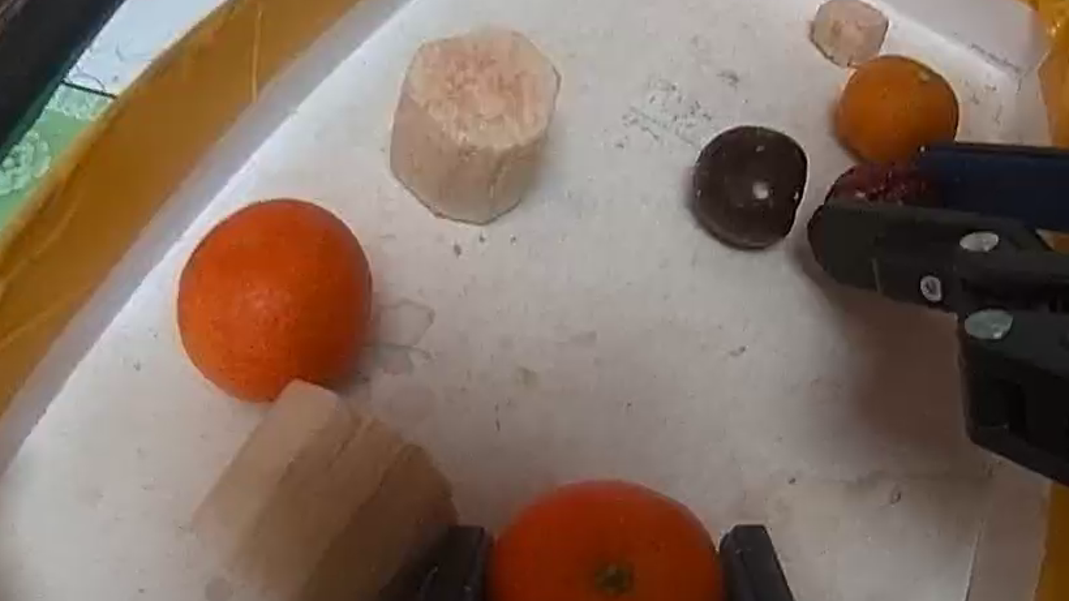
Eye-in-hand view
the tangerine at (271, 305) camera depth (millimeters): 118
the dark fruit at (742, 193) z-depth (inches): 6.6
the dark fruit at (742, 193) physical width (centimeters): 2.4
